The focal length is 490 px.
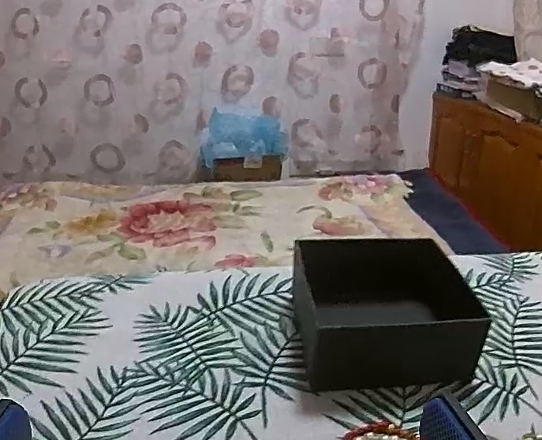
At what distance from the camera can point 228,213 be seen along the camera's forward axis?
1.361 metres

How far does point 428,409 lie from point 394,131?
7.732ft

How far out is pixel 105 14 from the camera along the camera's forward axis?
1.913m

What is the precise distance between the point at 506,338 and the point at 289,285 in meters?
0.204

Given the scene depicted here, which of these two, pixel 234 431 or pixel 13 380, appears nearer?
pixel 234 431

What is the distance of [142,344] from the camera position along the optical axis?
1.195 feet

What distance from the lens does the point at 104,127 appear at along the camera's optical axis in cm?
209.3

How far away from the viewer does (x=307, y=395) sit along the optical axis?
317mm

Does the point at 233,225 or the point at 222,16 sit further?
the point at 222,16

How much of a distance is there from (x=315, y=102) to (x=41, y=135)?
1285mm

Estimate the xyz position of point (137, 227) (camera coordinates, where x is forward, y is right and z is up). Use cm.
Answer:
(126.5, -35.5, -1.8)

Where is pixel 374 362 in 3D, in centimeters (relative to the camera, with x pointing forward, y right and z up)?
(31.1, 7.1, -9.4)

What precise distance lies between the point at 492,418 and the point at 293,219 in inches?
41.66

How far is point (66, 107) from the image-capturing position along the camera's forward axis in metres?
2.017

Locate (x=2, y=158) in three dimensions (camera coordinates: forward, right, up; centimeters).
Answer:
(202.6, -124.8, 31.2)

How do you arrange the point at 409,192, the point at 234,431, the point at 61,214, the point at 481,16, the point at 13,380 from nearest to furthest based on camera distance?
the point at 234,431
the point at 13,380
the point at 61,214
the point at 409,192
the point at 481,16

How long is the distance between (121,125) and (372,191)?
3.908 ft

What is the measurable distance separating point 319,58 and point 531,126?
100.4 centimetres

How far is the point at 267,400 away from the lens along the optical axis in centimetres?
31.2

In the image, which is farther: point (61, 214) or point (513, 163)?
point (513, 163)

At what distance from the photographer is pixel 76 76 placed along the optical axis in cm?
198.0

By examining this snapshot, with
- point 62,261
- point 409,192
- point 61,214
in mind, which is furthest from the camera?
point 409,192

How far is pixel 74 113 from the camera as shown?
203.7cm
